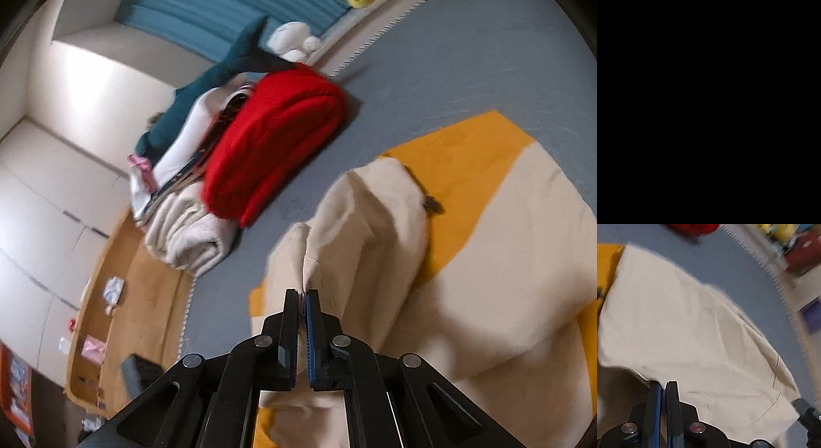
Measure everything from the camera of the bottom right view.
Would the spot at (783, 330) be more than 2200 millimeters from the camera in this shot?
no
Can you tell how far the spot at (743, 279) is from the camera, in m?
0.842 meters
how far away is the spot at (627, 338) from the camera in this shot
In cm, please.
17.6 centimeters
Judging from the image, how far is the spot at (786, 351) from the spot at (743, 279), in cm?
34.7 centimeters
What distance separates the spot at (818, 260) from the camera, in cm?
124.8 centimeters
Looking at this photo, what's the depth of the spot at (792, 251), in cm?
132.8 centimeters
